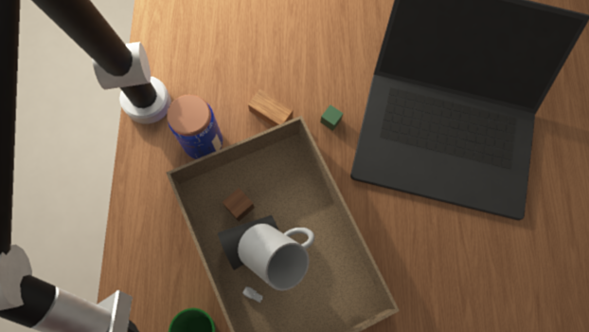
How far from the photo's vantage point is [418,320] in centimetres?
84.0

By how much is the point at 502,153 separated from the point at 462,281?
26.5cm

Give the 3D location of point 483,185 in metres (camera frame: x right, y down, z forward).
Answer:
(0.366, 0.038, 0.901)

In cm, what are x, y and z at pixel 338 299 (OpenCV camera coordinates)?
(8.0, 23.8, 84.8)

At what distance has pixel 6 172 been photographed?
49.7 centimetres

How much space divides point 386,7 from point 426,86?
20.9 cm

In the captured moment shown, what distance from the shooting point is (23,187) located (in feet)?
6.109

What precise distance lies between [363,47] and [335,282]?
486mm

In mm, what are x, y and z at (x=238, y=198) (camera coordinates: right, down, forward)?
(-100, 59, 860)

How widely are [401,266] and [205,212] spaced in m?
0.376

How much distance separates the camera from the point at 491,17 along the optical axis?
848 millimetres

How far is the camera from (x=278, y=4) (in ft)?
3.372

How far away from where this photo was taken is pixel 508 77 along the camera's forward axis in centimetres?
91.0

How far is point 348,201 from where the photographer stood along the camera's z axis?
903mm

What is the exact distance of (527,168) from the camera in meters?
0.912

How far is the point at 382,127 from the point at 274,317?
1.350 feet

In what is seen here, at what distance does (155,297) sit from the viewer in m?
0.851
